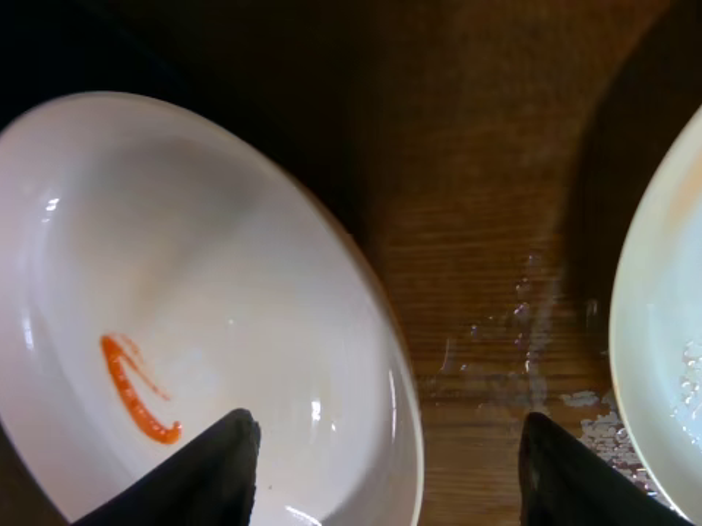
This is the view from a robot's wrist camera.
the dirty plate @ (152, 249) side relative to gripper (left/right): left
end effector to the dirty plate @ (152, 249) axial: 8.8 centimetres
wrist image vertical delta from the tool axis to the dirty plate @ (152, 249): up 0.3 centimetres
